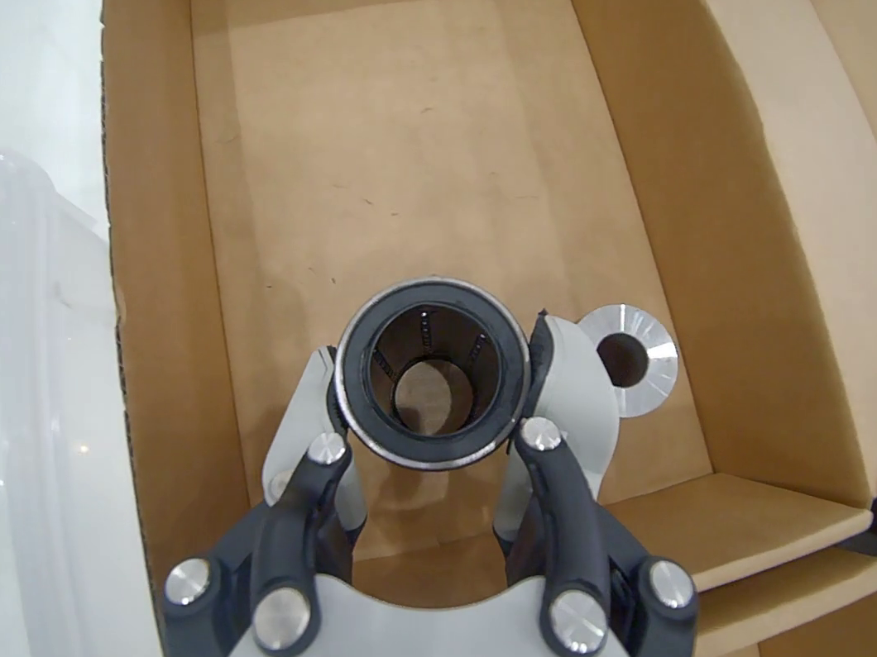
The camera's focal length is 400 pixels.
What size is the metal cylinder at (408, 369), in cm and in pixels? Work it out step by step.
Actual size ≈ 5.1 cm
Endpoints: (337, 357), (527, 389)
Size in pixels = √((527 - 337)² + (389 - 357)²) = 193 px
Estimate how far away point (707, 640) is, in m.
0.101
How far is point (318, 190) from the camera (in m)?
0.182
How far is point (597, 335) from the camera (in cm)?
12.9
